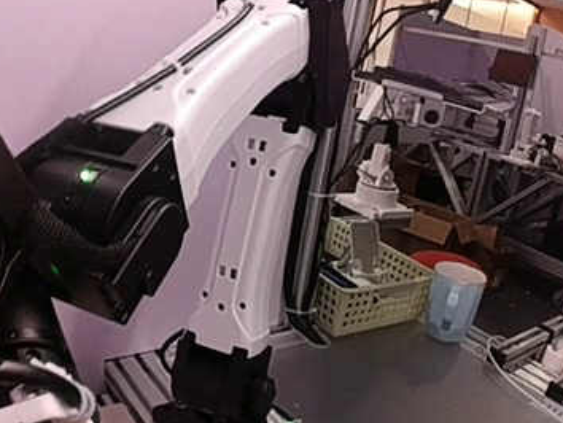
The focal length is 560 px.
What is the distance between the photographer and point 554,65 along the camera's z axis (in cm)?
337.0

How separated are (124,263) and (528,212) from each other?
3.77 meters

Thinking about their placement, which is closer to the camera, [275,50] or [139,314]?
[275,50]

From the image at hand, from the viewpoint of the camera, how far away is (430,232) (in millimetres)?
3094

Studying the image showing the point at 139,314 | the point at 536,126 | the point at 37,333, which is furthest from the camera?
the point at 536,126

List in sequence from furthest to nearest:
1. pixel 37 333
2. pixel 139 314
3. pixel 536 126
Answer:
pixel 536 126 > pixel 139 314 > pixel 37 333

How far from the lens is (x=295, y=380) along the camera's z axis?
0.69 meters

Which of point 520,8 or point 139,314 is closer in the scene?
point 139,314

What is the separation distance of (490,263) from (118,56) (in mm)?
2975

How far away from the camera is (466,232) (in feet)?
10.35

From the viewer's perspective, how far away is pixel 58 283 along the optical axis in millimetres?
221

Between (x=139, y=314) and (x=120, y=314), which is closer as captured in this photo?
(x=120, y=314)

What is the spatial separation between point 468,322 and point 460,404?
170 mm

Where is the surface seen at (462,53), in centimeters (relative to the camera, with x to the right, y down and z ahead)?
(130.1, -119.1, 390.4)

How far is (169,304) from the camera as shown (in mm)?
723

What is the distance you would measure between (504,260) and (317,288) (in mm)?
2776

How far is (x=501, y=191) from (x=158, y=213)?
3.75 metres

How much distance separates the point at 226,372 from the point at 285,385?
0.786 ft

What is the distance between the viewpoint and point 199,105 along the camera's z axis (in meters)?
0.30

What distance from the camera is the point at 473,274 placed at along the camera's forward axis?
2.685 ft

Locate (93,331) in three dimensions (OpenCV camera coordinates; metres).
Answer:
(-0.233, 0.141, 0.652)

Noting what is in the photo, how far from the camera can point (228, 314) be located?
1.488 feet

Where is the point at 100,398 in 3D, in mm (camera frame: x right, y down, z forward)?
(-226, 222, 640)
